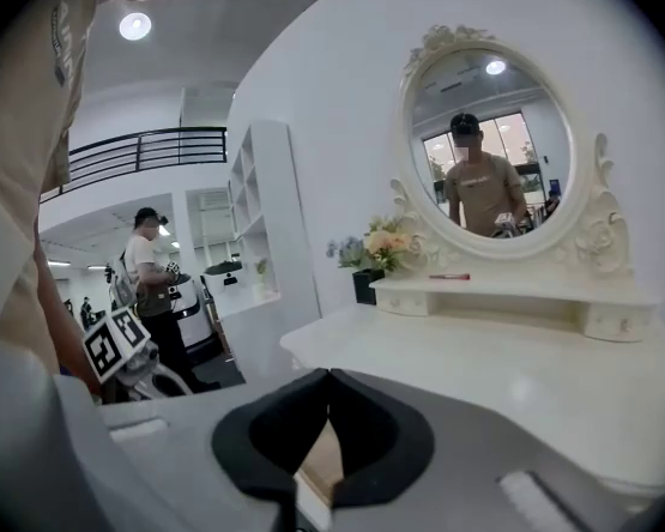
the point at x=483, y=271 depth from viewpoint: 42cm.
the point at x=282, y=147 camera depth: 113cm.
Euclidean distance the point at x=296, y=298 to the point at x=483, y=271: 102cm.
